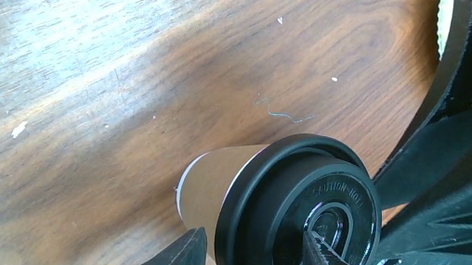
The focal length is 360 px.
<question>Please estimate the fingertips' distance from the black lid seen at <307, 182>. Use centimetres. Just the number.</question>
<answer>3.2</answer>
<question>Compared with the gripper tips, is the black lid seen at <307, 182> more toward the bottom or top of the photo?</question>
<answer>top</answer>
